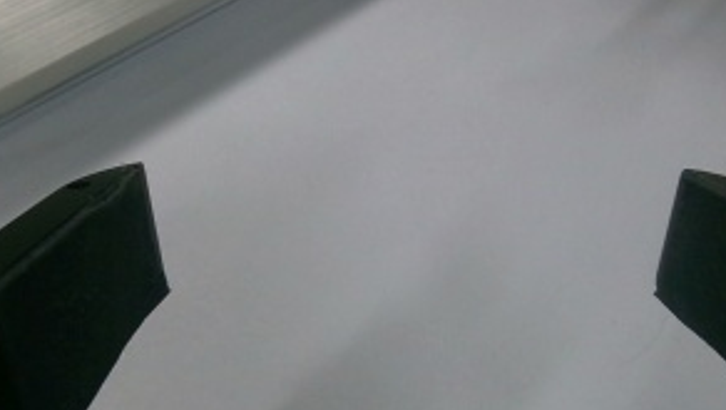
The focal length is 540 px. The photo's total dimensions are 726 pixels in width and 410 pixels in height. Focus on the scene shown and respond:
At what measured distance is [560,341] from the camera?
159 mm

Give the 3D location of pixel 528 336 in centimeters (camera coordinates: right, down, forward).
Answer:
(4.9, 3.9, 16.0)

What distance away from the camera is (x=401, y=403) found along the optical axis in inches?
5.83

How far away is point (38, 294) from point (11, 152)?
0.526 ft

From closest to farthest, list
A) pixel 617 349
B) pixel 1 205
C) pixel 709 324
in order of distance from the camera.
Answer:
pixel 709 324 → pixel 617 349 → pixel 1 205

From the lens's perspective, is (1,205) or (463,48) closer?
(1,205)

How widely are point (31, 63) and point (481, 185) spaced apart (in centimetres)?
17.5

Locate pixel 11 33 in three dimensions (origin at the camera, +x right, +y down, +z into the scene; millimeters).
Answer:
(-140, -68, 215)

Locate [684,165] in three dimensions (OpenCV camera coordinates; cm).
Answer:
(12.2, -1.5, 20.1)

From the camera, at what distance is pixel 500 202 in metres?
0.189

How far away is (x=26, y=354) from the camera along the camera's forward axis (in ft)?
0.214

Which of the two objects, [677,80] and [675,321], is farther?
[677,80]

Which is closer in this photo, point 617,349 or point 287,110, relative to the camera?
point 617,349

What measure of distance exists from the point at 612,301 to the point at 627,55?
126mm

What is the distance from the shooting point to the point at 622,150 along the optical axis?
204 mm

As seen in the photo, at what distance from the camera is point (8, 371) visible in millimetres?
63

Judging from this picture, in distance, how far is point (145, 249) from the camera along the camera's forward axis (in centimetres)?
9.1

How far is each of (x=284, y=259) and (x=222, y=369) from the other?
3.9 cm

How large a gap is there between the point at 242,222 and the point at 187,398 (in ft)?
0.193

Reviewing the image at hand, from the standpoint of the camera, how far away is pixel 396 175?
0.196 metres

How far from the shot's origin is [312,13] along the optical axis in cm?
25.0

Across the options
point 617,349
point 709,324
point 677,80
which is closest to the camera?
point 709,324

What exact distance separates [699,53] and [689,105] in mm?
38
